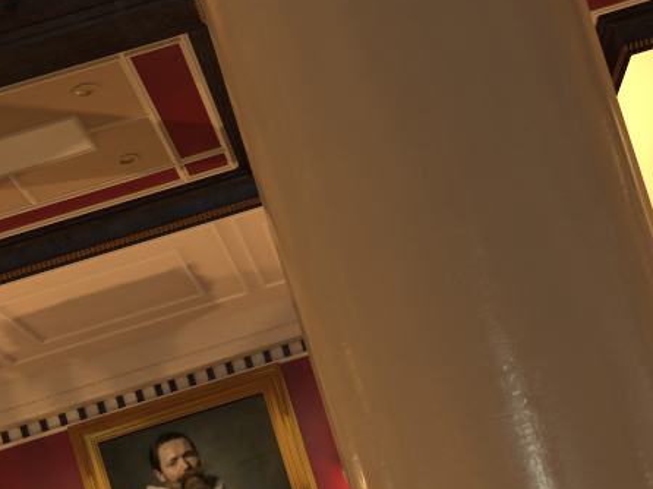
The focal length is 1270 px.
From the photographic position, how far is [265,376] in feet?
49.4

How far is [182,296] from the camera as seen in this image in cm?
1391

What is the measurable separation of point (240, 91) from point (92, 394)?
45.7ft

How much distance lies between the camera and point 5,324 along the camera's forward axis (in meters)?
13.1

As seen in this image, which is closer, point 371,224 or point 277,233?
point 371,224

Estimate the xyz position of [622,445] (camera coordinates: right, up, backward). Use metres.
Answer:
(0.24, -0.16, -1.02)

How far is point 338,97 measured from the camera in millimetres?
1148

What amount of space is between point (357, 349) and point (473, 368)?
0.38ft

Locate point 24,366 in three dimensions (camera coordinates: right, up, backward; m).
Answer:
(-3.31, -1.36, -14.57)

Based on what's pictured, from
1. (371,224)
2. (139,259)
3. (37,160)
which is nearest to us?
(371,224)

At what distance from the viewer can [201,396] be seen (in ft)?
49.4

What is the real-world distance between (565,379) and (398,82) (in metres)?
0.29

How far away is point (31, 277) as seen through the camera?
1215 cm

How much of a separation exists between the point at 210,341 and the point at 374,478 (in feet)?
45.5

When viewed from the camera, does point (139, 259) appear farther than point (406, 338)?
Yes

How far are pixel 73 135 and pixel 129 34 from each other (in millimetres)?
1817

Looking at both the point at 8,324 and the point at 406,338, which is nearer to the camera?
the point at 406,338

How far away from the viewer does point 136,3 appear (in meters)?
7.76

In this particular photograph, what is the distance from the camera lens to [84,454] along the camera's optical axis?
14923mm

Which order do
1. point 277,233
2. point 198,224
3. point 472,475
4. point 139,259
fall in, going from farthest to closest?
point 139,259
point 198,224
point 277,233
point 472,475

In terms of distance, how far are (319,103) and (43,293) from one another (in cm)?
1182

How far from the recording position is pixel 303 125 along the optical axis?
1.17m

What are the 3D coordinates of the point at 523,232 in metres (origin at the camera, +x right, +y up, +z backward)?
(0.16, 0.01, -1.08)
